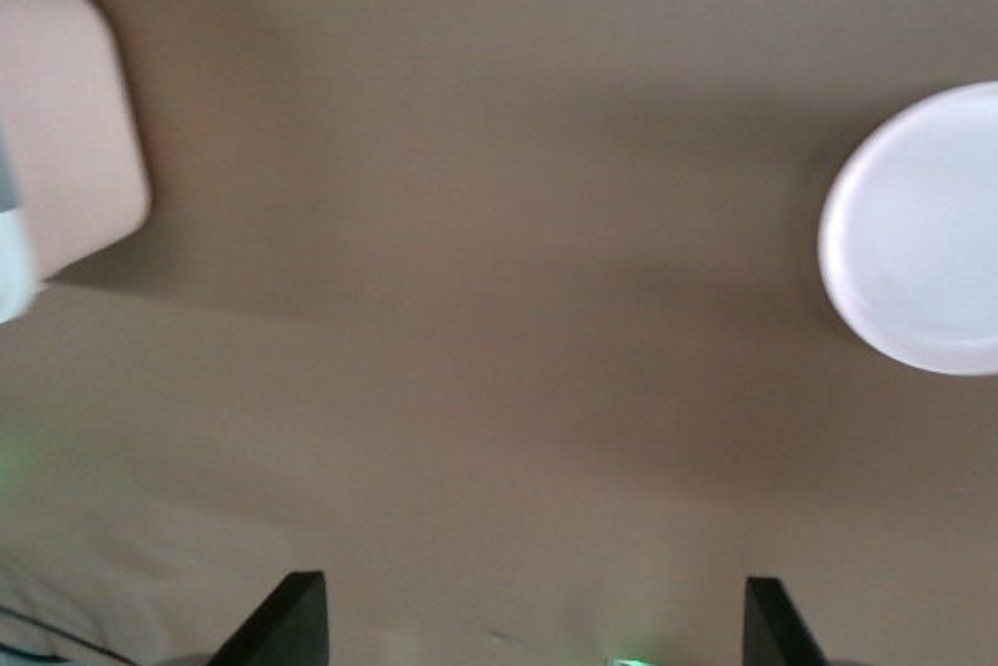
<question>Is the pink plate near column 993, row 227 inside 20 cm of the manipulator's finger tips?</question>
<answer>no</answer>
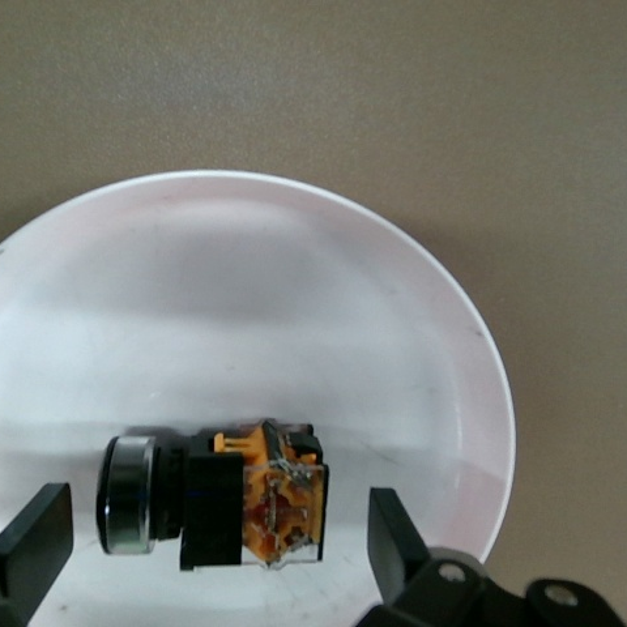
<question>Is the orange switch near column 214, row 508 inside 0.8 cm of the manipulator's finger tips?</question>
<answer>no</answer>
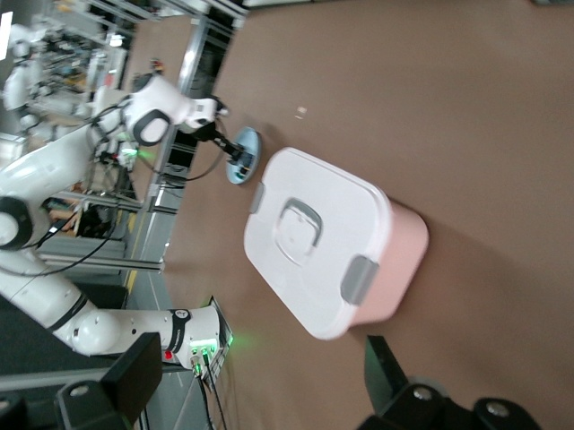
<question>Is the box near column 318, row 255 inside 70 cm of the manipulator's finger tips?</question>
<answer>yes</answer>
